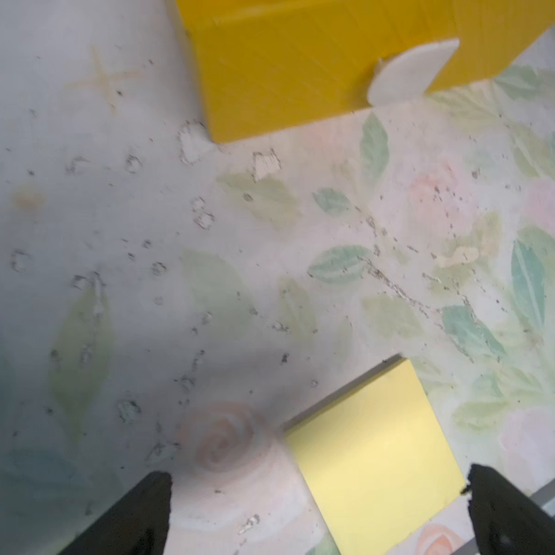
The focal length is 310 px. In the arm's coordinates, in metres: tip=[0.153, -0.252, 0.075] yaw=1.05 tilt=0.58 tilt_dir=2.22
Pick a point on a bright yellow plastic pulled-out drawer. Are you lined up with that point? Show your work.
Bright yellow plastic pulled-out drawer: at (284, 58)
Where the gripper would land: (288, 411)
Gap right in the picture ≈ -0.008 m
Gap up in the picture ≈ 0.135 m
Picture right, in the arm's axes = (cos(yaw), sin(yaw)) = (cos(1.05), sin(1.05)) = (0.498, 0.867)
Picture up, in the arm's axes = (-sin(yaw), cos(yaw)) = (-0.867, 0.498)
Move = gap right × picture right + gap up × picture up = -0.008 × (0.498, 0.867) + 0.135 × (-0.867, 0.498) = (-0.121, 0.060) m
New position = tip + move = (0.153, -0.252) + (-0.121, 0.060) = (0.032, -0.192) m
Distance to move = √((-0.121)² + 0.060²) = 0.135 m
Lined up (within 0.02 m)? 0.135 ≥ 0.02, so no
